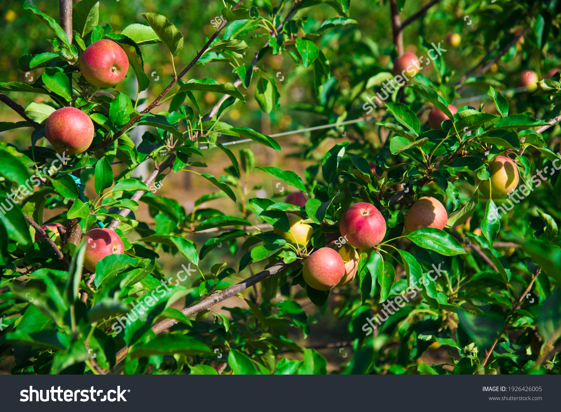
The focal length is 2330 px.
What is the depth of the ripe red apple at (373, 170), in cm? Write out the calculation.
Opposite edges: (372, 162), (378, 180)
Physical size ≈ 3.2 cm
Size in the image = √((378 − 372)² + (180 − 162)²) = 19 px
Depth = focal length × physical size ÷ size in the image = 2330 × 3.2 ÷ 19 = 392.4 cm
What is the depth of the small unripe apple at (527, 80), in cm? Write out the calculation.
Opposite edges: (528, 69), (528, 90)
Physical size ≈ 3.7 cm
Size in the image = 90 − 69 = 21 px
Depth = focal length × physical size ÷ size in the image = 2330 × 3.7 ÷ 21 = 410.5 cm
